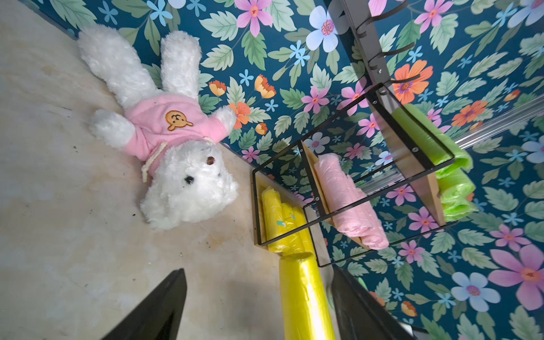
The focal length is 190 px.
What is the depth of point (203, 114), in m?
0.34
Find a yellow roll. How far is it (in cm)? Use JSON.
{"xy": [274, 223], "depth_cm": 45.1}
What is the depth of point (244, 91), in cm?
47.0
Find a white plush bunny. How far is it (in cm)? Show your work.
Pixel: (165, 131)
Edge pixels: (115, 29), (211, 216)
Span in the image = √((211 - 115)² + (216 - 29)²) = 210 px
Actual span ≈ 31.1 cm
Distance = focal length · actual span / span in the image = 190 · 31.1 / 210 = 28.1 cm
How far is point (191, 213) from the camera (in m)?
0.27
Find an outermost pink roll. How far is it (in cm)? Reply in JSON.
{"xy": [357, 222], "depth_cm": 34.9}
